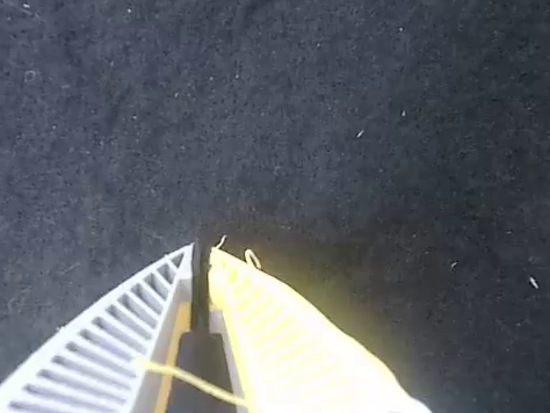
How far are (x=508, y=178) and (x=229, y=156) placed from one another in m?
0.08

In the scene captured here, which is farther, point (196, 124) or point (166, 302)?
point (196, 124)

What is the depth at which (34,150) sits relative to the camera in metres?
0.15

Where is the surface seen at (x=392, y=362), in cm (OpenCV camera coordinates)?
(3.2, 4.2, 14.8)

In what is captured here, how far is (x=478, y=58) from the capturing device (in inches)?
5.80

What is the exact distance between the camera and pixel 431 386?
0.488ft

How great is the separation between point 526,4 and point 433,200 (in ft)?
0.20

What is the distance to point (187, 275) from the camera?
0.12 m

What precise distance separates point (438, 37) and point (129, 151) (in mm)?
92

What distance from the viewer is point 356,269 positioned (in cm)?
14.8

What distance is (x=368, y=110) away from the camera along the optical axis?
0.483 feet

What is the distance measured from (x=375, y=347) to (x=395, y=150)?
0.178ft

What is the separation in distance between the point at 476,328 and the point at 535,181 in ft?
0.14

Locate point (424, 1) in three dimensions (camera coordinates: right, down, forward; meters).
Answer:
(0.042, -0.057, 0.147)

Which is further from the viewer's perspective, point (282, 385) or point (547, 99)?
point (547, 99)

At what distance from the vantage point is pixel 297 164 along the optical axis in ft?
0.48

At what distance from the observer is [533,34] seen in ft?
0.48

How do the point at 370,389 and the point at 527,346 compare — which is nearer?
the point at 370,389

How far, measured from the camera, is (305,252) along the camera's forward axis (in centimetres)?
14.8

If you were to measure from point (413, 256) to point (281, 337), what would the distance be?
6.3cm

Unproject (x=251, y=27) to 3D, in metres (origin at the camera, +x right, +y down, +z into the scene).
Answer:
(-0.007, -0.051, 0.146)
